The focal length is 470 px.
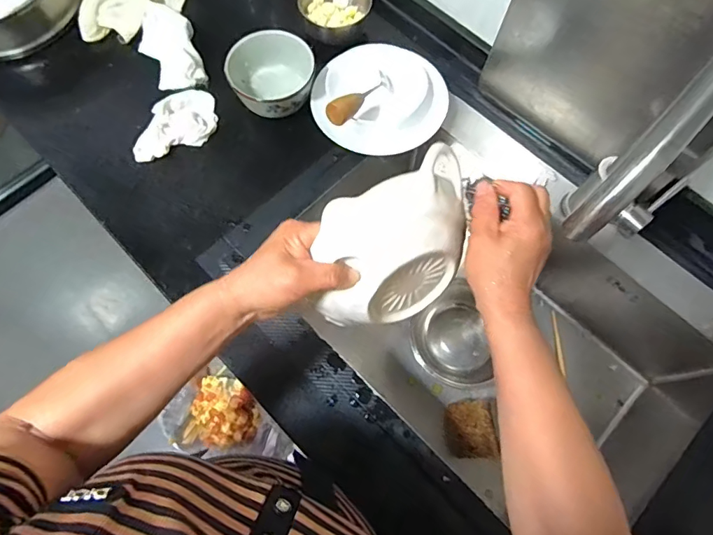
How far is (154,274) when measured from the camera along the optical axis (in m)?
0.618

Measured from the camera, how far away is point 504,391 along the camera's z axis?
1.159 feet

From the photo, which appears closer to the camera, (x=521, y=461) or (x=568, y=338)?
(x=521, y=461)

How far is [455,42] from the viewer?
743 millimetres

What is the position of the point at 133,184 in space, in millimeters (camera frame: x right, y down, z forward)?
(-312, -116, 653)

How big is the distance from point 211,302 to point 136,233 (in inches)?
13.36

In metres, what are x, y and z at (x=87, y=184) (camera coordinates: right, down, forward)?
(-0.374, -0.115, 0.646)

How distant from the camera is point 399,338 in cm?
76.0

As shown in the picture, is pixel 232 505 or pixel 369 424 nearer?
pixel 232 505

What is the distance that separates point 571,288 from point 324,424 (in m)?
0.448

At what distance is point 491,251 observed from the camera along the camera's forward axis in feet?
1.202

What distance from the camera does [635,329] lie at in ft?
2.295

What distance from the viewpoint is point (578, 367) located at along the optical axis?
2.500 ft

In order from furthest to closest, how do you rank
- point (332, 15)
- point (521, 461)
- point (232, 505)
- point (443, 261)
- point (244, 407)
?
point (332, 15) → point (244, 407) → point (443, 261) → point (521, 461) → point (232, 505)

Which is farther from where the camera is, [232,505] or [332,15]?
[332,15]

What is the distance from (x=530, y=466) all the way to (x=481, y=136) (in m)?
0.521

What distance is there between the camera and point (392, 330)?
75.9 cm

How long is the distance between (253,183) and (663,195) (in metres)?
0.541

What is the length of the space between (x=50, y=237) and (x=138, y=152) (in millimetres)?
936

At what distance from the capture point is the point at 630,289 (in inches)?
25.29

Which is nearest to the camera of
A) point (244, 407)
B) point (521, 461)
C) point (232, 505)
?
point (232, 505)

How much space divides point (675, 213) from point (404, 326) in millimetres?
417

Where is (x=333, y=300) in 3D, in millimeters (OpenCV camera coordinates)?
(-19, 27, 380)
